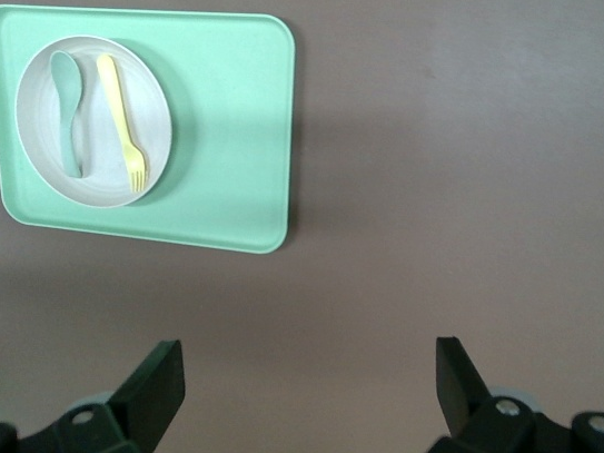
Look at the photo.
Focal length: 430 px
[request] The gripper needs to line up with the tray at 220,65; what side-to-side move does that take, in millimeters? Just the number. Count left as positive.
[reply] 117
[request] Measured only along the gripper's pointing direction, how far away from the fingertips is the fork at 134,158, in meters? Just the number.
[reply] 0.354
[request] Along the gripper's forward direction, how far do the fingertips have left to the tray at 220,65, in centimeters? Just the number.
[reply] 33.5
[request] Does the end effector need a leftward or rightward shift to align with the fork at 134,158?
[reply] left
